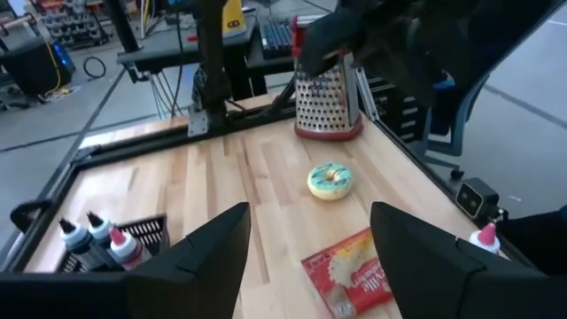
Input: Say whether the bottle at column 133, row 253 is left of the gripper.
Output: yep
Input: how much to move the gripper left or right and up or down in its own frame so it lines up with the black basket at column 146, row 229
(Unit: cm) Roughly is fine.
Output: left 24 centimeters, down 21 centimeters
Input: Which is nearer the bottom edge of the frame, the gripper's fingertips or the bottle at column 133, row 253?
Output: the bottle at column 133, row 253
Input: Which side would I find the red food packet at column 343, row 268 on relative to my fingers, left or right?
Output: right
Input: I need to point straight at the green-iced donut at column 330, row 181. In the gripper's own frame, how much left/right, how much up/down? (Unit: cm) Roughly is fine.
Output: right 7 centimeters, down 15 centimeters
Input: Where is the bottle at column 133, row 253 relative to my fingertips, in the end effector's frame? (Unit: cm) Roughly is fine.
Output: left 21 centimeters, down 19 centimeters, forward 22 centimeters
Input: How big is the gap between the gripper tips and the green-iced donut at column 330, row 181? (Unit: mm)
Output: about 409 millimeters
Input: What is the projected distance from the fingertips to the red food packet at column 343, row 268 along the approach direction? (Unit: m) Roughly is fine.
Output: about 0.22 meters
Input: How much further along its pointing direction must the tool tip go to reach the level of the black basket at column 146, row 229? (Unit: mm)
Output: about 307 millimeters
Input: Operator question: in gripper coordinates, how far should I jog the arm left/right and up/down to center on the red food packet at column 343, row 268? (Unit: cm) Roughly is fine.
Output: right 7 centimeters, down 21 centimeters
